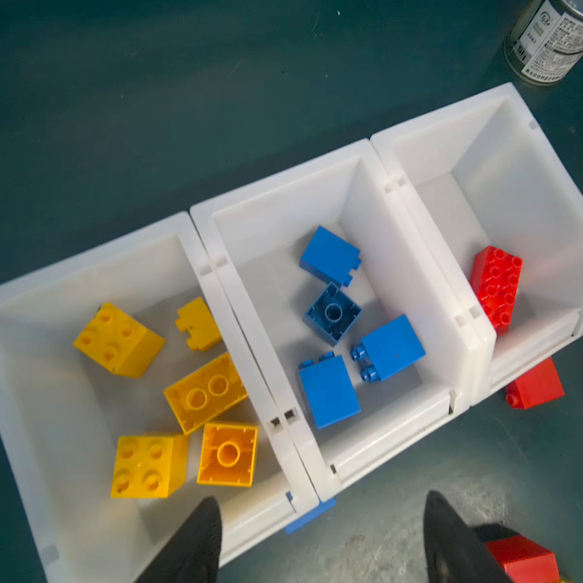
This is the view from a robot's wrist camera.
Q1. Would pushing the yellow brick at 113,338 to the left, as seen from the camera, move it toward the blue brick at 331,260?
A1. No.

Q2. Suppose the yellow brick at 113,338 gets towed away from the blue brick at 331,260. Which side of the yellow brick at 113,338 is at the back, left or right?
A2. Right.

